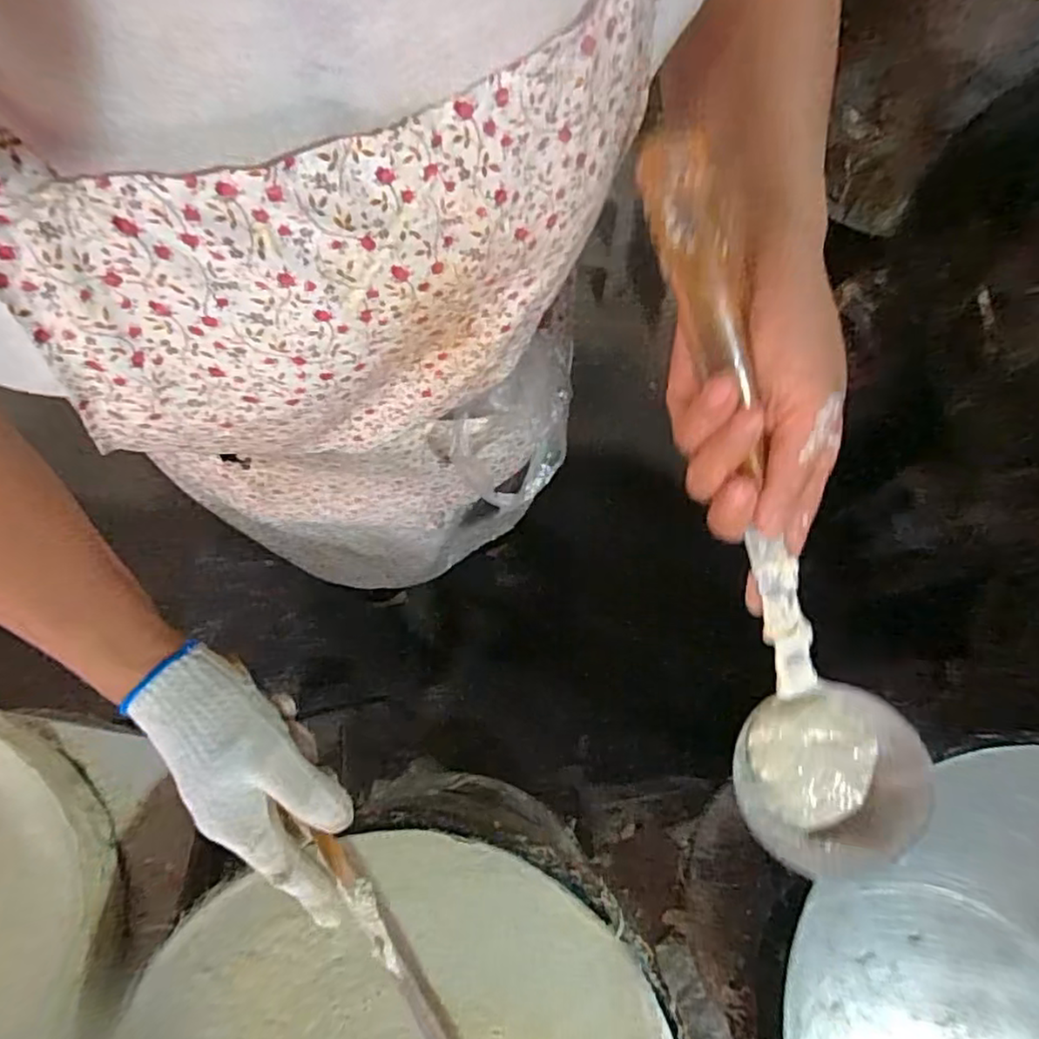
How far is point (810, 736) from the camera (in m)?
0.278
